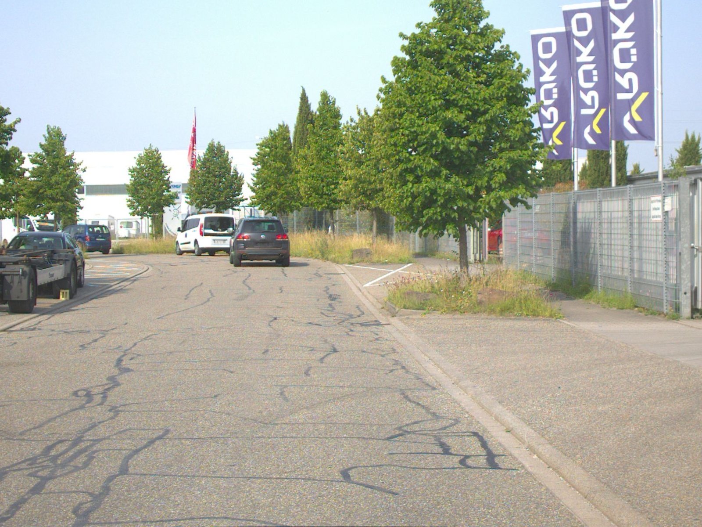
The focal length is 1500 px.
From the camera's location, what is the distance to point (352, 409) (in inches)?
520

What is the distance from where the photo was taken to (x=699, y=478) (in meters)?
9.21

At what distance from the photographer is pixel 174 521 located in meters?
8.10

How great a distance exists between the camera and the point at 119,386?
15121mm

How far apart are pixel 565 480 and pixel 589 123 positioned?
22868 mm

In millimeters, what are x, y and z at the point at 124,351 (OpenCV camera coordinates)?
(-2898, 1118, 19181)

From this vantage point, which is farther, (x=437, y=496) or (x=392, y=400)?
(x=392, y=400)

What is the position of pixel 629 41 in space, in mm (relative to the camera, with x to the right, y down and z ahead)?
(5089, -4025, 27544)

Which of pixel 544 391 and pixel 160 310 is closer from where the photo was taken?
pixel 544 391

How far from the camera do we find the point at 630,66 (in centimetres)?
2764

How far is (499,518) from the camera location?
27.1ft

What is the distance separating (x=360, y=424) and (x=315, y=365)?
519cm

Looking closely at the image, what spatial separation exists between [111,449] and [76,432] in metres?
1.05

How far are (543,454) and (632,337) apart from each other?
962 cm

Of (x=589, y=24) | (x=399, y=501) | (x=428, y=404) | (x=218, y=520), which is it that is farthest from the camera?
(x=589, y=24)

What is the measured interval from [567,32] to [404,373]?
66.6ft

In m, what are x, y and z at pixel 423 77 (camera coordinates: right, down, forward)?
(1.29, -3.31, 26.97)

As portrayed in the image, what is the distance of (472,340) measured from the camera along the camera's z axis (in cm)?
2048

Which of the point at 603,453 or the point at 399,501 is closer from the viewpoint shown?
the point at 399,501

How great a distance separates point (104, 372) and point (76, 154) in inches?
2019

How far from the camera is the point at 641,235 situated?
91.1 feet

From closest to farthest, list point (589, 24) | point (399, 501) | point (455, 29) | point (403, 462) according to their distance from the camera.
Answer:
point (399, 501)
point (403, 462)
point (455, 29)
point (589, 24)

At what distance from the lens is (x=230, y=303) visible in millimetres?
29631
